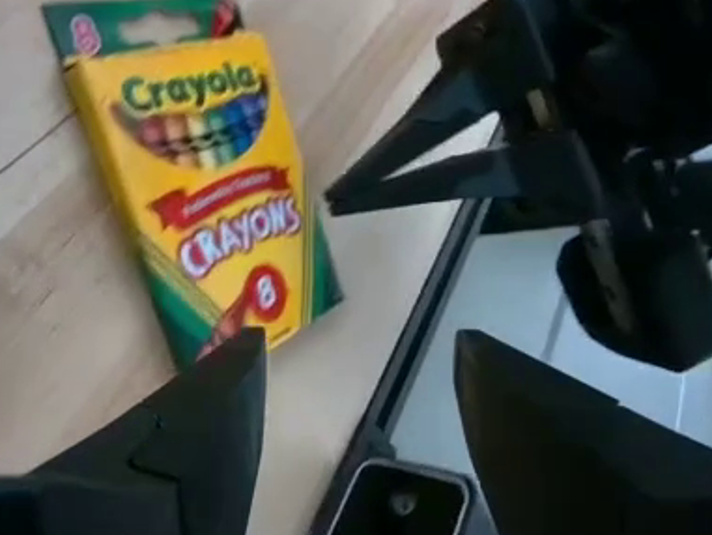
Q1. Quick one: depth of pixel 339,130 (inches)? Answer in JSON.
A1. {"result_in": 9.5}

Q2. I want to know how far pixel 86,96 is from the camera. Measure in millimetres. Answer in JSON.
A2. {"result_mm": 150}

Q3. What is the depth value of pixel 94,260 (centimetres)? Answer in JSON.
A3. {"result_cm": 15.7}

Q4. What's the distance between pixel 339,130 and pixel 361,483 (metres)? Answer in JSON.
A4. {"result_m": 0.133}

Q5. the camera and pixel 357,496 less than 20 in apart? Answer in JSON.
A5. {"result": true}

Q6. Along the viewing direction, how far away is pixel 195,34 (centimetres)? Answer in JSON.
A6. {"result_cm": 18.7}

